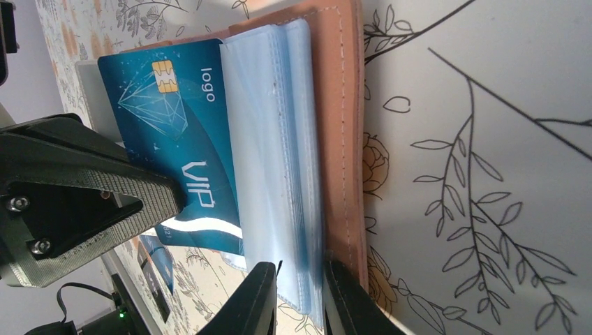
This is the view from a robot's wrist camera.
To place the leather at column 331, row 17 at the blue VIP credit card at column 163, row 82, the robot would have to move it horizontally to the left in the image.
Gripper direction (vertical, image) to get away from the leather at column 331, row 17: down.
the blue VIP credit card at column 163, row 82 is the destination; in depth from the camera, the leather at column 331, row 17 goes farther
